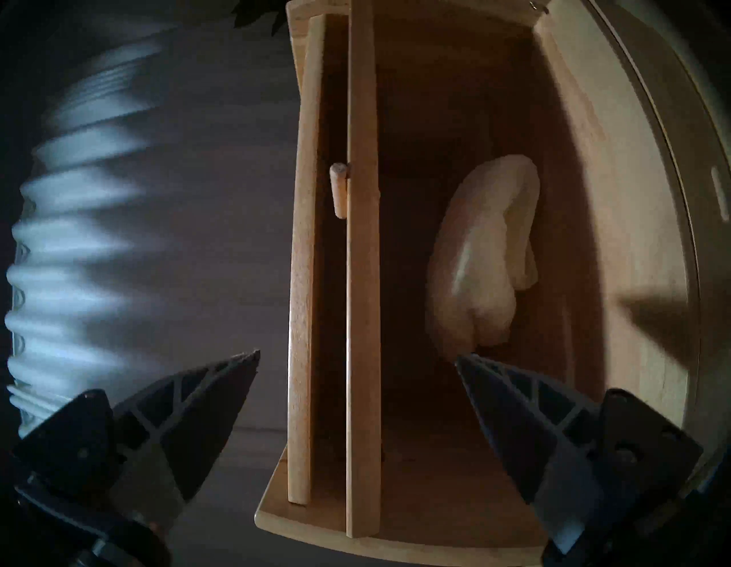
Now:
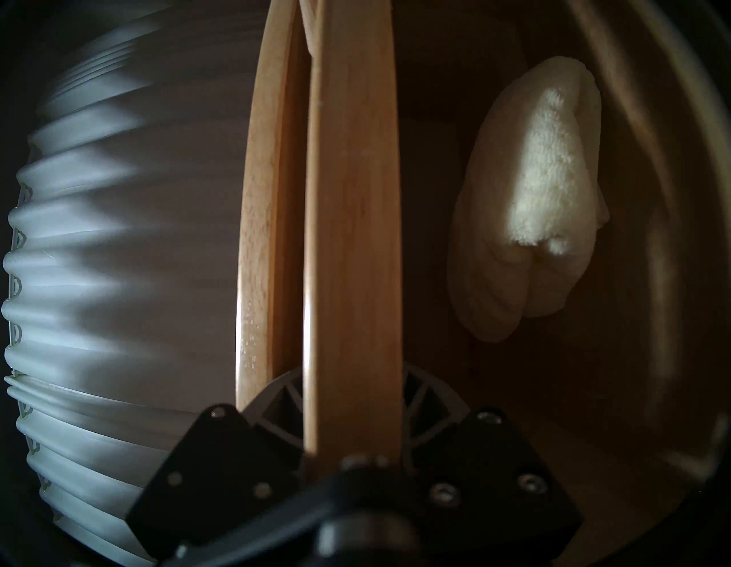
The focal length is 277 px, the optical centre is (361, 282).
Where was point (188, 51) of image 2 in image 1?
[191, 76]
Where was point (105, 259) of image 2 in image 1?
[112, 275]
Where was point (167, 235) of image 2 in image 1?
[173, 255]
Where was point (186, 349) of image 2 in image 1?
[191, 363]
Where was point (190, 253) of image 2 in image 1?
[195, 272]
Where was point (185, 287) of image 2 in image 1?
[191, 304]
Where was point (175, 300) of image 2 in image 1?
[181, 316]
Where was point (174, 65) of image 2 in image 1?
[178, 90]
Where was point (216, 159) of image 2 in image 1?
[220, 184]
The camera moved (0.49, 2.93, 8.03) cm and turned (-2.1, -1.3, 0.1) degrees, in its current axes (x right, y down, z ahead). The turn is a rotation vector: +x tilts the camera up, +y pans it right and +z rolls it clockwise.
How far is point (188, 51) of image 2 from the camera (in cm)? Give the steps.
Same point in image 1: (191, 76)
Lens distortion: too large to triangulate
Depth by eye ≈ 96.7 cm
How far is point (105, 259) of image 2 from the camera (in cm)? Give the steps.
Same point in image 1: (112, 275)
Lens distortion: too large to triangulate
Depth by eye ≈ 95.7 cm
